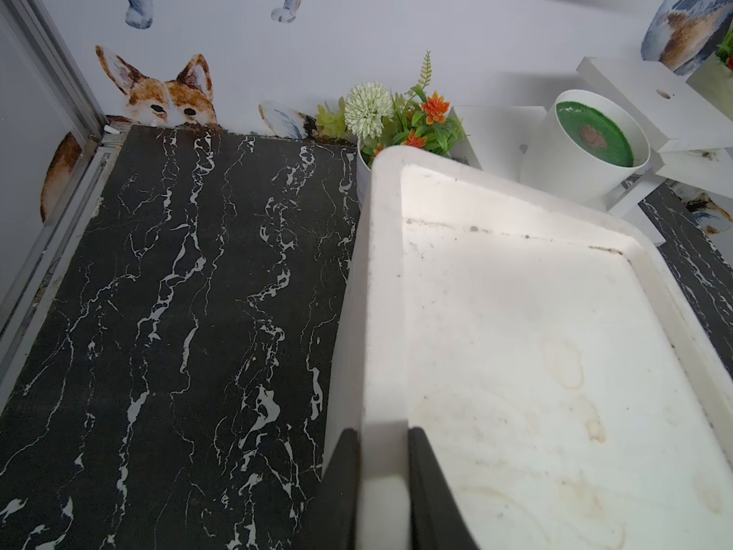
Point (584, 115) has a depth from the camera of 12.8 inches.
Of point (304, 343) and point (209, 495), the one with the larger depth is point (304, 343).
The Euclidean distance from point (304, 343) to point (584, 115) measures 15.6 inches.
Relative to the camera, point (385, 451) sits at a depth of 3.4 inches.
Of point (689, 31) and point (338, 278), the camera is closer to point (338, 278).
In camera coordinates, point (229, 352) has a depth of 14.1 inches.
